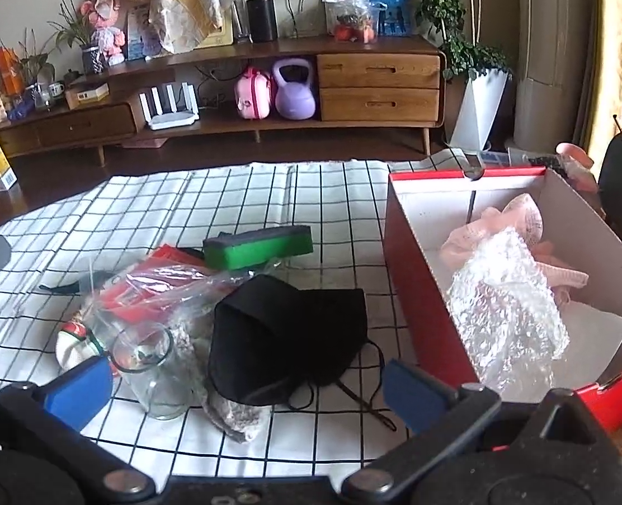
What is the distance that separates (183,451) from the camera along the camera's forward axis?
31.0 cm

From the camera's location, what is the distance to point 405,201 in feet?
1.459

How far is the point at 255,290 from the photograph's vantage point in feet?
1.210

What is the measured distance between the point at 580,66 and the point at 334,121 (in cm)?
112.0

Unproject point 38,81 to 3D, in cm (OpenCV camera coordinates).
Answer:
(-151.4, -100.7, 186.0)

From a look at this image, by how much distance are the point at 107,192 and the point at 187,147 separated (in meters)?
1.387

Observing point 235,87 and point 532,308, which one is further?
point 235,87

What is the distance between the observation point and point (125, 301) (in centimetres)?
41.8

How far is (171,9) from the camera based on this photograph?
159.1 centimetres

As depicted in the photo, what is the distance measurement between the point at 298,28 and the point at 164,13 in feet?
2.078

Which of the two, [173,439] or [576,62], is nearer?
[173,439]

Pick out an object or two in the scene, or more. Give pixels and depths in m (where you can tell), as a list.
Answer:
- clear glass jar [153,375]
- black face mask [287,336]: 0.359 m
- crumpled transparent bag [170,297]
- open red box [422,297]: 0.346 m

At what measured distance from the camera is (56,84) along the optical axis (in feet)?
6.048

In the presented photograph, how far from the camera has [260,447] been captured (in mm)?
315

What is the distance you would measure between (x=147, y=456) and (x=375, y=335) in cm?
24.1

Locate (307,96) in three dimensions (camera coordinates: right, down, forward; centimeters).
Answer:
(-0.2, -65.0, 166.2)

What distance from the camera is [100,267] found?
0.508 m

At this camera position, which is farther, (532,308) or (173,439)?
(173,439)
